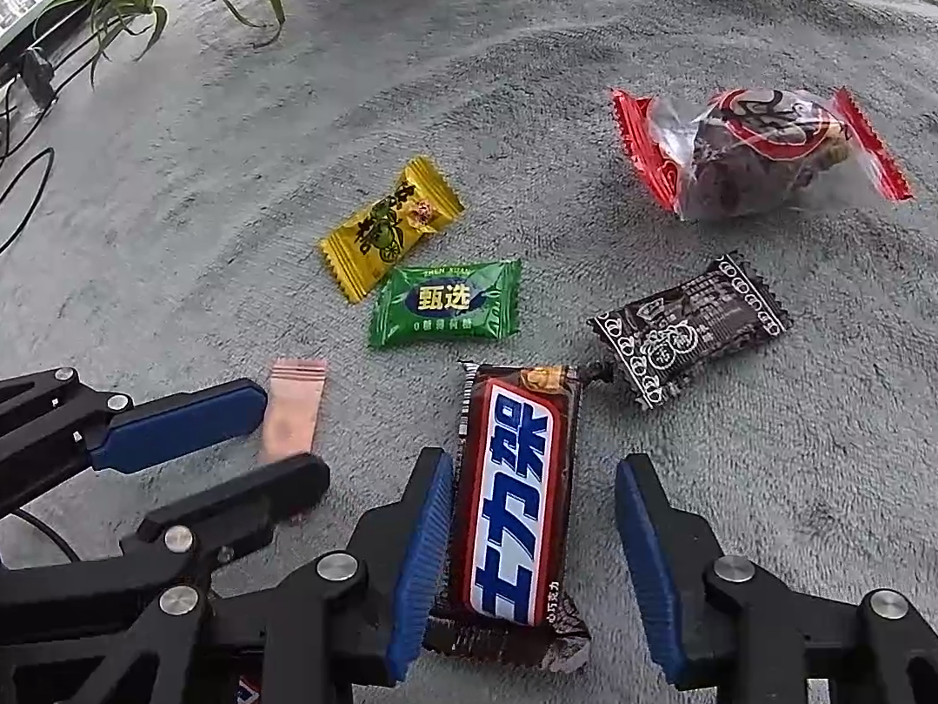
Of the red-wrapped snack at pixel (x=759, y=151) and the yellow candy, the narrower object in reality is the yellow candy.
To sit at the horizontal centre of the frame, the red-wrapped snack should move left.
In this picture, the yellow candy is positioned, with respect to the red-wrapped snack, to the left.
